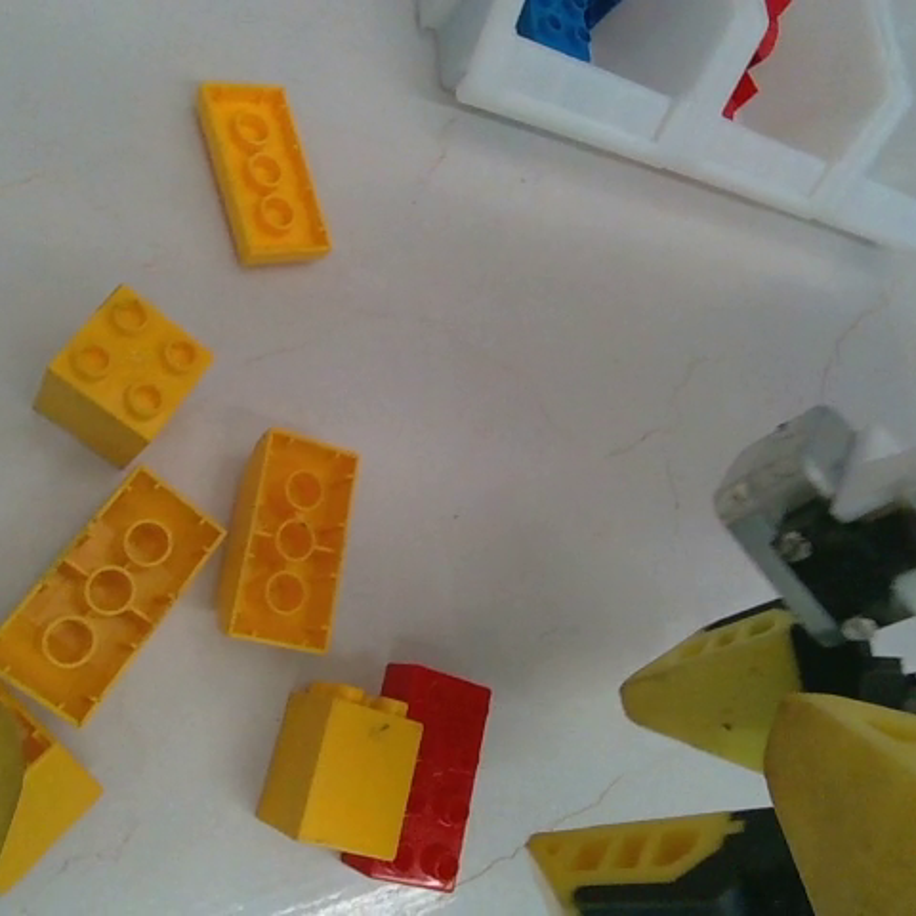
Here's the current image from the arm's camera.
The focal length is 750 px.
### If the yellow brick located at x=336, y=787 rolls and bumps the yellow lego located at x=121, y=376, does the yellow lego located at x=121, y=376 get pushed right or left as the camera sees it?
Left

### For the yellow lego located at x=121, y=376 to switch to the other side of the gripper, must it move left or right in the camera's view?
Right

